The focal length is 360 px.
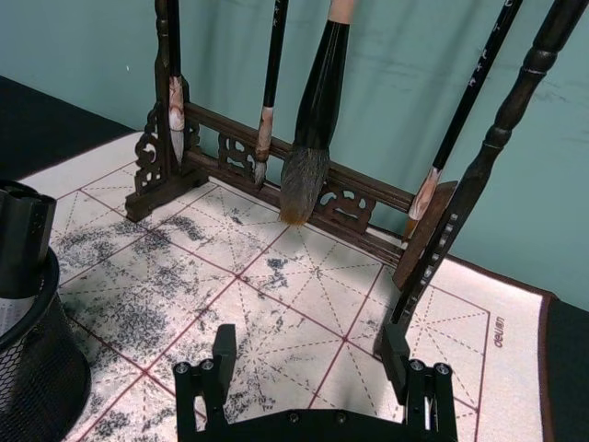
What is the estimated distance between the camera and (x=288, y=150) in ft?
0.873

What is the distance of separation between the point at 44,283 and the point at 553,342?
0.361 metres

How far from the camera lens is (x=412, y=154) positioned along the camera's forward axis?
34.6cm

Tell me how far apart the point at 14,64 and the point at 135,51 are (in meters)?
0.251

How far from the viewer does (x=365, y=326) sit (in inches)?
11.20

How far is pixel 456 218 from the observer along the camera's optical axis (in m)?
0.226

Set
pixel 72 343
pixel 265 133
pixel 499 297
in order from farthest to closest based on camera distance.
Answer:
pixel 499 297 → pixel 265 133 → pixel 72 343

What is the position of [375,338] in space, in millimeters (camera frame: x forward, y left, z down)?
(276, -63, 90)

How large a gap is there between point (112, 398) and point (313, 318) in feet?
0.475

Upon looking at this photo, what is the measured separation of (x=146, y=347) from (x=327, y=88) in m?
0.204

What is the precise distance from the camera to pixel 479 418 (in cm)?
23.8

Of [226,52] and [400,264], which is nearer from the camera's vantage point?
[400,264]

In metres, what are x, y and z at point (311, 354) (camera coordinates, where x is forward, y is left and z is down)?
(0.259, -0.014, 0.095)

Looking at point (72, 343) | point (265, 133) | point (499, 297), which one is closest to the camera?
point (72, 343)

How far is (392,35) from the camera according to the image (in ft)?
0.998

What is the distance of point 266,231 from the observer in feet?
1.166

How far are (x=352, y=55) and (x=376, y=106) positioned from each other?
5.0 centimetres

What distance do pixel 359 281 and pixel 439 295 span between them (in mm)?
73

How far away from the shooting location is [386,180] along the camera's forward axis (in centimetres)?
37.0

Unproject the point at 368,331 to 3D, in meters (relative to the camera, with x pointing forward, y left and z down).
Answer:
(0.281, -0.059, 0.086)

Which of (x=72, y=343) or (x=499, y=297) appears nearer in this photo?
(x=72, y=343)

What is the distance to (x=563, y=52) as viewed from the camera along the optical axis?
0.862ft
